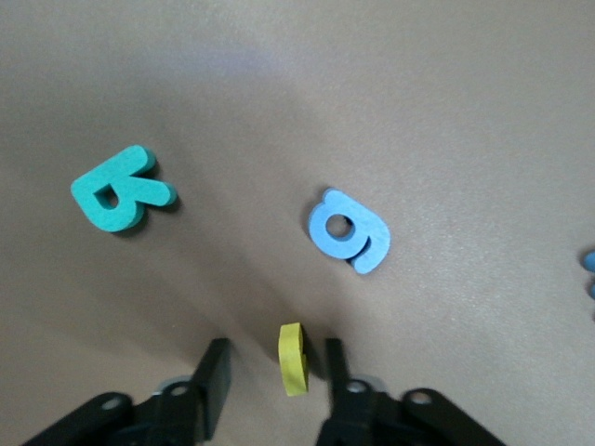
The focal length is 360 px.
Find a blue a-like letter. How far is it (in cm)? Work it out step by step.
Location: (364, 246)
Edges: (313, 209), (384, 256)
Size in the image = √((384 - 313)² + (256 - 209)²) = 85 px
Physical size ≈ 3.3 cm
Depth = focal length × physical size / size in the image = 360 × 3.3 / 85 = 14.0 cm
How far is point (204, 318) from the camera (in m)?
0.152
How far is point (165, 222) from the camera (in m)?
0.147
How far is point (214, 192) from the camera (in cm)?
14.5
